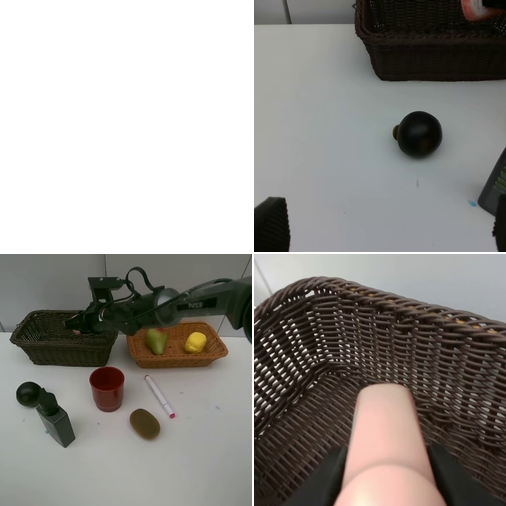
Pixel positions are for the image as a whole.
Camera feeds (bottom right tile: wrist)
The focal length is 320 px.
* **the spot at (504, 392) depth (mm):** 219
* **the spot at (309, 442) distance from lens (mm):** 280
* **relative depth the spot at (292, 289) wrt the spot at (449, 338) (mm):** 56
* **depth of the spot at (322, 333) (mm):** 304
